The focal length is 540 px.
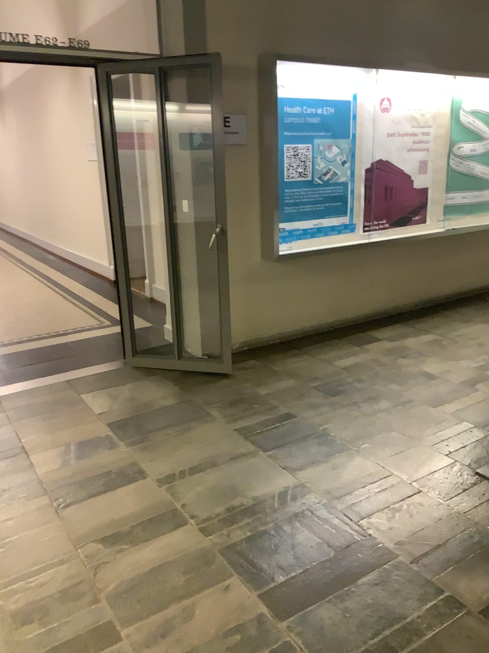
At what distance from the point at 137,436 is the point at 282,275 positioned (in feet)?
6.62

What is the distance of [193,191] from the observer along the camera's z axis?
3775 mm

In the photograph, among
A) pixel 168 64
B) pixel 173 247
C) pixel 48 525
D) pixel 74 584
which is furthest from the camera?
pixel 173 247

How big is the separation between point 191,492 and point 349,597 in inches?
35.1

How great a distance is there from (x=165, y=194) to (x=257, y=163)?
0.74 metres

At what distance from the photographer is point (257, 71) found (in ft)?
13.1

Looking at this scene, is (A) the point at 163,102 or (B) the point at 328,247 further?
(B) the point at 328,247

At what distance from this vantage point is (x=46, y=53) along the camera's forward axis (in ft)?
11.6

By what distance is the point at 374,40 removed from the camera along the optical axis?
4.52m

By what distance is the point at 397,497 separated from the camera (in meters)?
2.47

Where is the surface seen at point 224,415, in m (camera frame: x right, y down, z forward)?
(-0.12, 0.59, 3.32)

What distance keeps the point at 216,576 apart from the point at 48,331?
3.43 m

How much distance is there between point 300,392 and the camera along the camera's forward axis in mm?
3619

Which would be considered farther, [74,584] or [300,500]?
[300,500]

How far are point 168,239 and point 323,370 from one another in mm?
1558

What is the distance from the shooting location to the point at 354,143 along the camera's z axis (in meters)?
4.59

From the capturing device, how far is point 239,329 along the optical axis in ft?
14.5

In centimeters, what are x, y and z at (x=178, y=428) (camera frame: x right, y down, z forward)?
(-38, 64, 317)

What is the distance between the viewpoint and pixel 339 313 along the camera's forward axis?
4.95 m

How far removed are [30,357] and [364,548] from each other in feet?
10.1

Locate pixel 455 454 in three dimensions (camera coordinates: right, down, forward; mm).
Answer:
(1099, 696, 2807)

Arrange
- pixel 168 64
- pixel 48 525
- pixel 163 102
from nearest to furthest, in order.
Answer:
pixel 48 525, pixel 168 64, pixel 163 102

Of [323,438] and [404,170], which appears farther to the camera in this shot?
[404,170]
